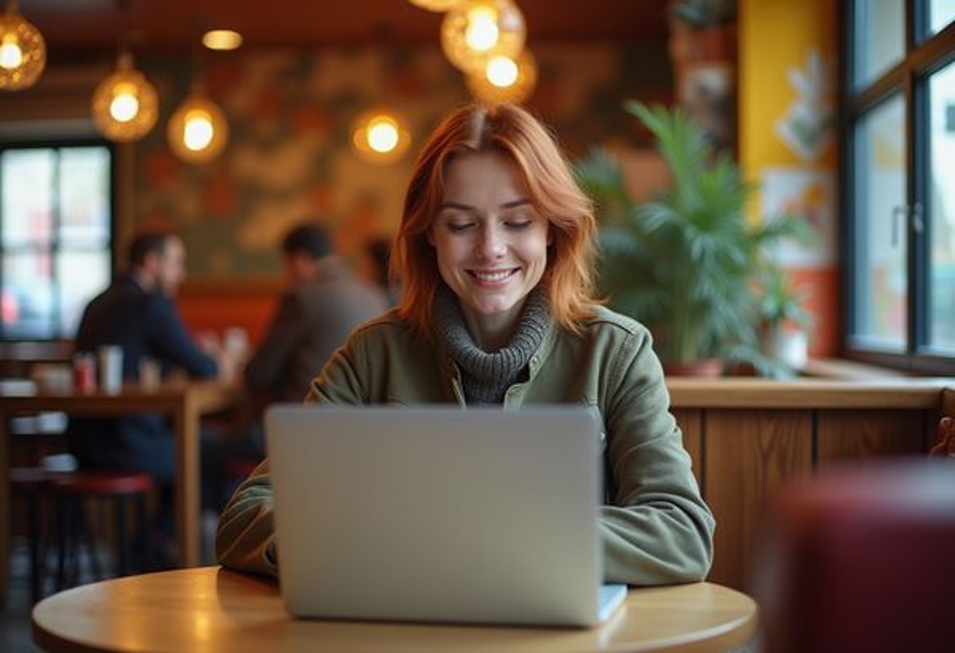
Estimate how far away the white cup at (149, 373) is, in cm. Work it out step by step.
Edge pixels: (150, 358), (150, 389)
True size ~ 11.9 cm
Size in pixels = 389 - 358 = 31 px
Focal length ~ 1360 px
Depth = focal length * true size / size in pixels = 1360 * 11.9 / 31 = 522.1 cm
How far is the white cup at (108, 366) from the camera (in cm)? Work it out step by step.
Edge pixels: (111, 345), (111, 394)
True size ~ 18.3 cm
Size in pixels = 394 - 345 = 49 px
Depth = focal length * true size / size in pixels = 1360 * 18.3 / 49 = 507.9 cm
